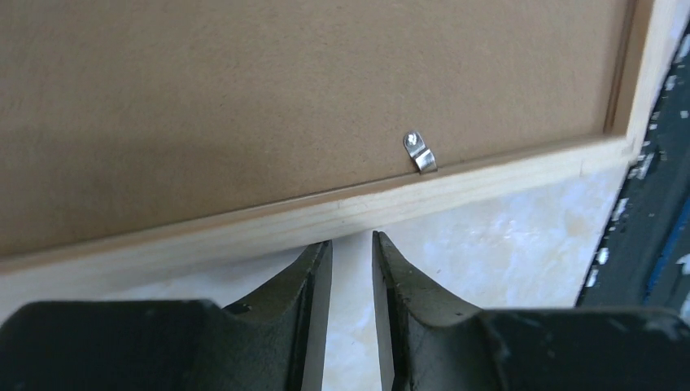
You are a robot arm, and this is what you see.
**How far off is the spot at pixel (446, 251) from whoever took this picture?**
Depth: 178 millimeters.

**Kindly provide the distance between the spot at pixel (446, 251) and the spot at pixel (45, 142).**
Estimated: 166 millimeters.

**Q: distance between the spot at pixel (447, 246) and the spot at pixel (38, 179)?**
Somewhere around 165 millimeters.

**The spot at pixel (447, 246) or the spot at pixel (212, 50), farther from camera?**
The spot at pixel (447, 246) is deeper.

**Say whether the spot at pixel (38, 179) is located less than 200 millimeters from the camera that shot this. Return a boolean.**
True

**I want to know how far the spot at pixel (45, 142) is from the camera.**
I'd say 108 millimeters.

